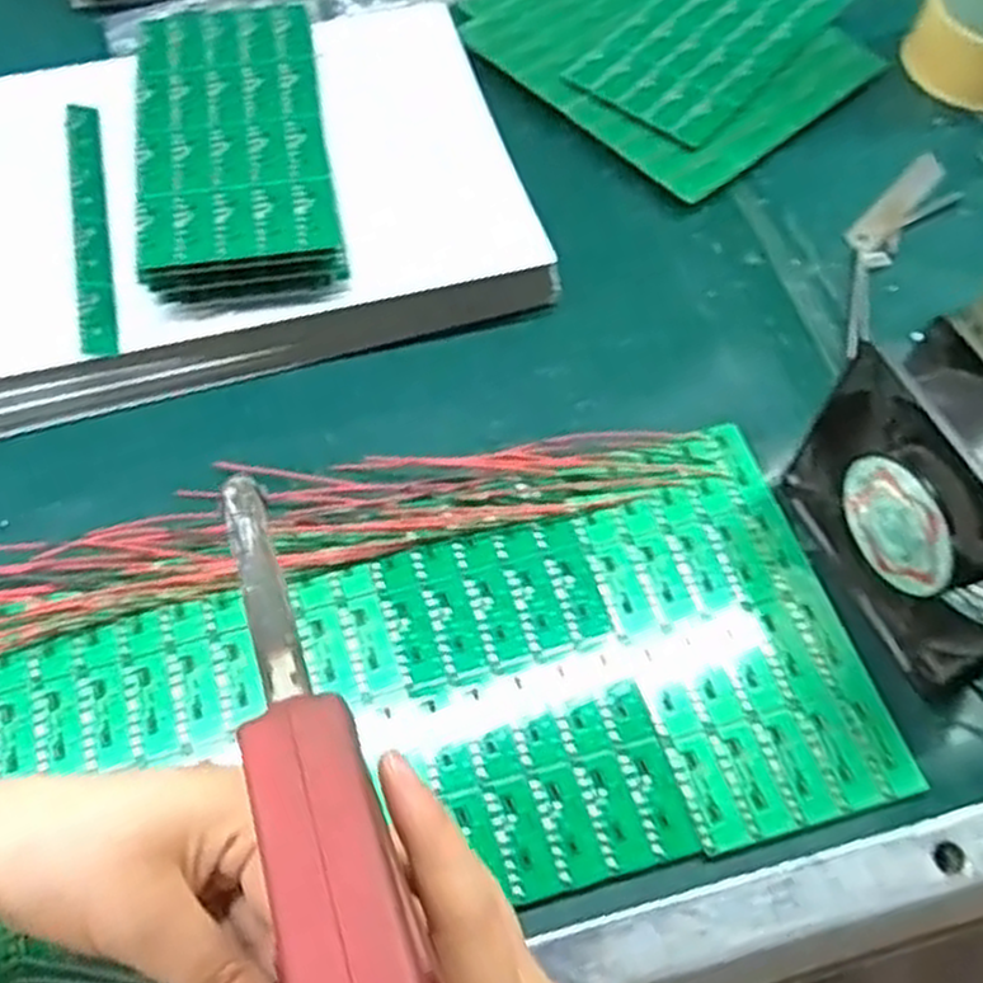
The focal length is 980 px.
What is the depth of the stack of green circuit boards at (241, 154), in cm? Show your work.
Edge pixels: (241, 8), (241, 300)
Actual size ≈ 16.0 cm
Size in pixels = 300 − 8 = 292 px
Depth = focal length × actual size / size in pixels = 980 × 16.0 / 292 = 53.7 cm
